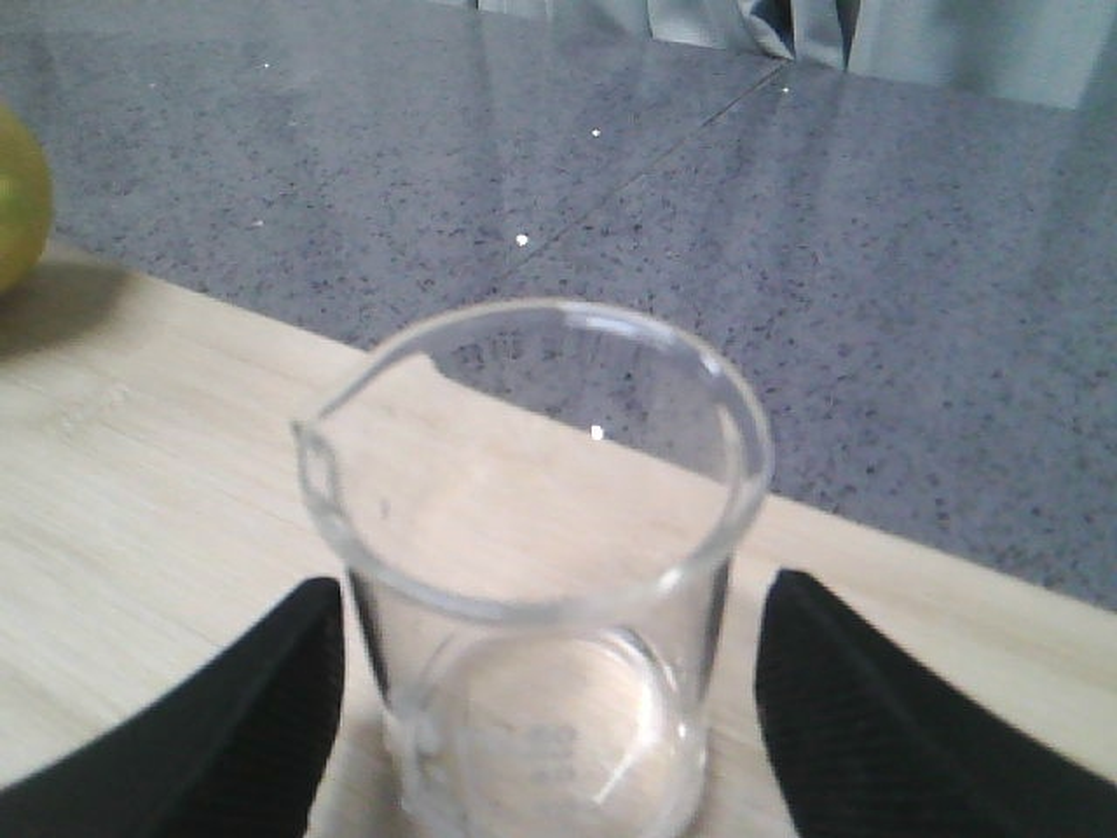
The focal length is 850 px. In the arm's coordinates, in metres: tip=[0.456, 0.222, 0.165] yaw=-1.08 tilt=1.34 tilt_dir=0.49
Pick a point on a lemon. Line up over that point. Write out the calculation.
Lemon: pixel (25, 175)
Spot straight below the gripper: (573, 722)
Offset right in the picture ≈ -0.121 m
Offset up in the picture ≈ 0.116 m
Picture right, in the arm's axes = (cos(yaw), sin(yaw)) = (cos(-1.08), sin(-1.08)) = (0.471, -0.882)
Picture up, in the arm's axes = (-sin(yaw), cos(yaw)) = (0.882, 0.471)
Move = offset right × picture right + offset up × picture up = -0.121 × (0.471, -0.882) + 0.116 × (0.882, 0.471) = (0.045, 0.161) m
Goal = tip + move = (0.456, 0.222) + (0.045, 0.161) = (0.501, 0.383) m
Length of the move = √(0.045² + 0.161²) = 0.167 m
Lined up before the move (within 0.02 m)? 0.167 ≥ 0.02, so no
